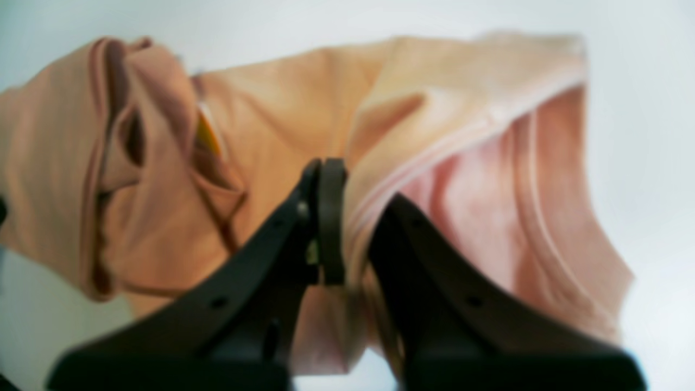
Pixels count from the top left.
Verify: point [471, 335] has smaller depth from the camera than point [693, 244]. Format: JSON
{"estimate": true}

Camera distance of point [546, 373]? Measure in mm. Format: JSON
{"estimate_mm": 38}

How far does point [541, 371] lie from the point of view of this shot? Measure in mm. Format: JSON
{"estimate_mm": 38}

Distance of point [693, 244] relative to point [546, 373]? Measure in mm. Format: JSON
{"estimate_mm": 208}

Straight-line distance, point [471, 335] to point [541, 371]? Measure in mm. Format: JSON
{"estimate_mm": 14}

